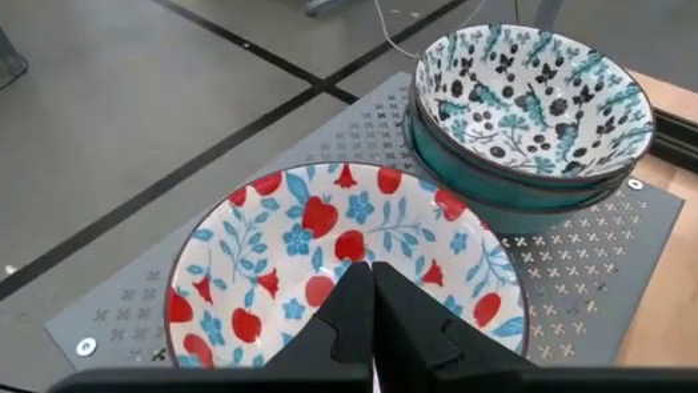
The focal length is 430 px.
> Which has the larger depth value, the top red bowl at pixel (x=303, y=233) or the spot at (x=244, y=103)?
The spot at (x=244, y=103) is deeper.
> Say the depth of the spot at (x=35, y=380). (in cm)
Somewhere near 112.1 centimeters.
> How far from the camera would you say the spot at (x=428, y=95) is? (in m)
Maybe 0.246 meters.
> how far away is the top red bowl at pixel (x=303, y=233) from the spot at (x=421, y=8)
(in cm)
Around 280.2 centimeters.
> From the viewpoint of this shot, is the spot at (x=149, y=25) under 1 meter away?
no
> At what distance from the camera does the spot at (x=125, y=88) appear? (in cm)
202.1 centimeters, roughly.
